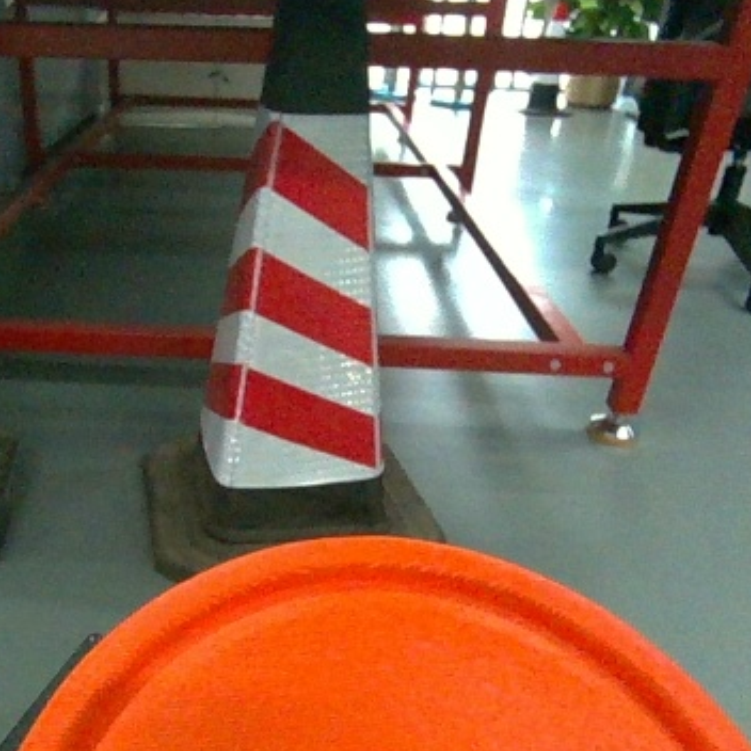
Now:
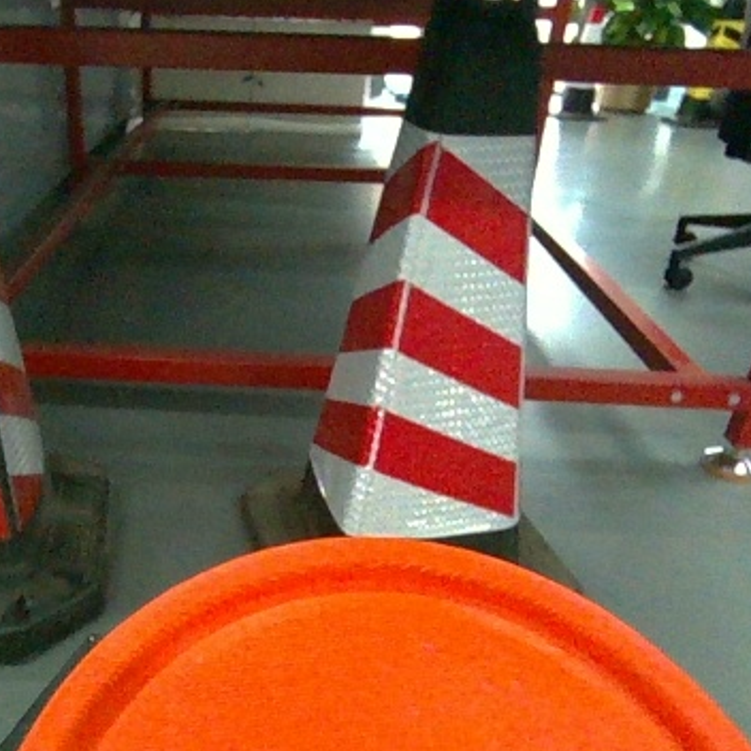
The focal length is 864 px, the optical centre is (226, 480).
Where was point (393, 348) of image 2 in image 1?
[251, 310]
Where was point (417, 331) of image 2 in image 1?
[271, 294]
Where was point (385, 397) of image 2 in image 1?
[246, 355]
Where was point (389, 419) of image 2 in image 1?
[252, 375]
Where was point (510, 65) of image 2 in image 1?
[340, 50]
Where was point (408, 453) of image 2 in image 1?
[272, 408]
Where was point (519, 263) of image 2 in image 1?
[363, 231]
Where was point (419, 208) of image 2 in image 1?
[266, 181]
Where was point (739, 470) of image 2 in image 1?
[620, 435]
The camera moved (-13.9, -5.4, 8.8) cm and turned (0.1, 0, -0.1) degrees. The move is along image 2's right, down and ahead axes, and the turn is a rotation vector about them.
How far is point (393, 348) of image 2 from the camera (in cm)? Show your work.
Match in image 1: (251, 310)
Lens distortion: small
With the camera's turn undone = (251, 310) rotated by (-0.1, 0, 0.1) degrees = (251, 312)
Shift in x = 251 − 393 = -142 px
Pixels from centre = 251 − 226 = 25 px
Depth = (focal length × move right − pixels from centre × move ahead) / shift = (864 × (-13.9) − 25 × 8.8) / (-142) = (-12009.6 − 220) / (-142) = -12229.6 / (-142) = 86.1 cm
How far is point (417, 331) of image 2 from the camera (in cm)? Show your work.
Match in image 1: (271, 294)
Lens distortion: small
With the camera's turn undone = (271, 294) rotated by (-0.1, 0, 0.1) degrees = (271, 296)
Shift in x = 271 − 417 = -146 px
Pixels from centre = 271 − 226 = 45 px
Depth = (focal length × move right − pixels from centre × move ahead) / shift = (864 × (-13.9) − 45 × 8.8) / (-146) = (-12009.6 − 396) / (-146) = -12405.6 / (-146) = 85.0 cm
